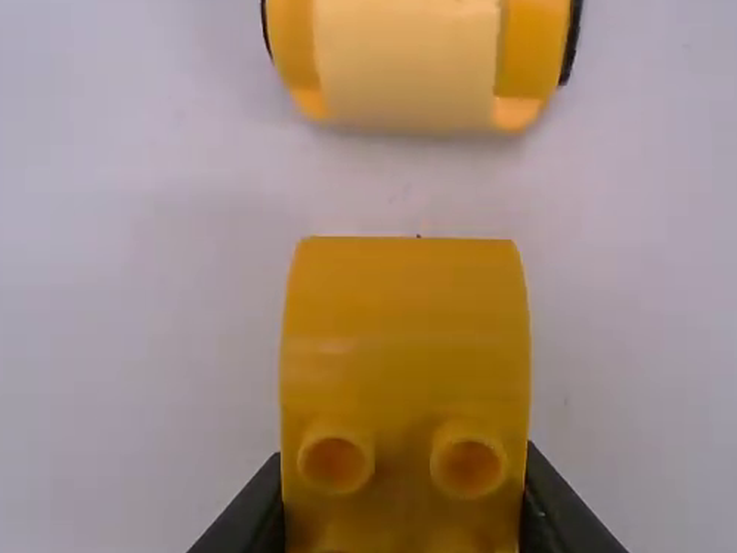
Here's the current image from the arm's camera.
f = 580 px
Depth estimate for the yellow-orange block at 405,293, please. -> Around 7.8 centimeters
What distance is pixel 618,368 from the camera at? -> Around 13.1 centimeters
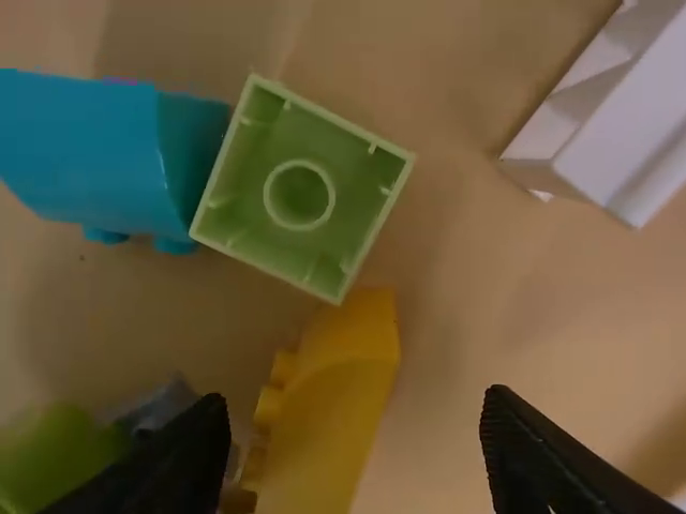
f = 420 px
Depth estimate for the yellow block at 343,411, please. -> Around 8.1 centimeters
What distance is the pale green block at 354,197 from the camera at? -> Around 8.4 centimeters
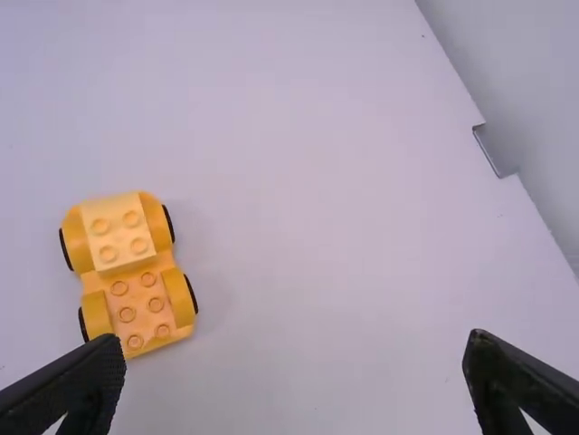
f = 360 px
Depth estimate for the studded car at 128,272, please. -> Around 20.4 centimeters
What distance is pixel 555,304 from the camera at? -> Around 34.1 centimeters
